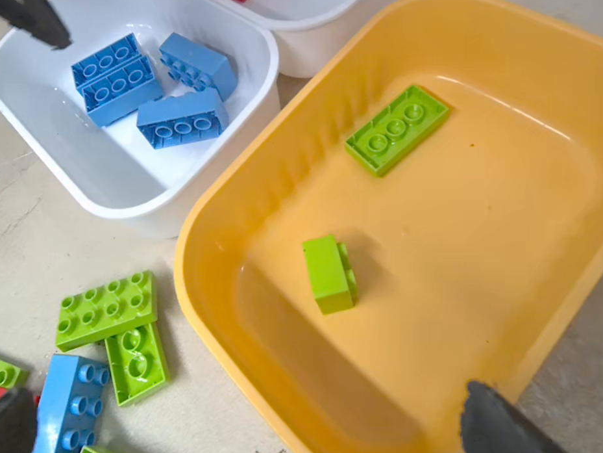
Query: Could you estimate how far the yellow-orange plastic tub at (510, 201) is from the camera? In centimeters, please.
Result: 28.0 cm
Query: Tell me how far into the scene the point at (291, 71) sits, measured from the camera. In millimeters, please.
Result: 326 mm
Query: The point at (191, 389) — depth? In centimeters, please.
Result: 27.1 cm
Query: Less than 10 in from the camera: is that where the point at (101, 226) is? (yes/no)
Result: no
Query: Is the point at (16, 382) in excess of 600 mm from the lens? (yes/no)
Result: no
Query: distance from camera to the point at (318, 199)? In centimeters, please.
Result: 29.8 cm
